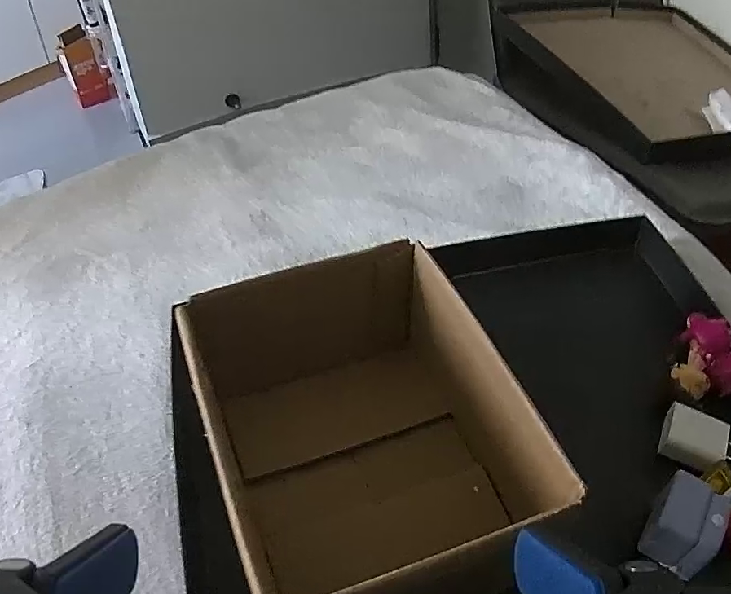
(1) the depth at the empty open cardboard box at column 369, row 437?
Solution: That's 36.4 centimeters.
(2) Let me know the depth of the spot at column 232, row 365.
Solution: I'd estimate 37.3 centimeters.
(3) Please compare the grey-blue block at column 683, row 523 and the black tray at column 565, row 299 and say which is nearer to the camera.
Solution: That would be the grey-blue block.
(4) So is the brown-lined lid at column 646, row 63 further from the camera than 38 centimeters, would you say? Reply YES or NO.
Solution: YES
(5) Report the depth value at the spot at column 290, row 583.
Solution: That's 29.5 centimeters.
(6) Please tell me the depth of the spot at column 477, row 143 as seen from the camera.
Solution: I'd say 64.0 centimeters.
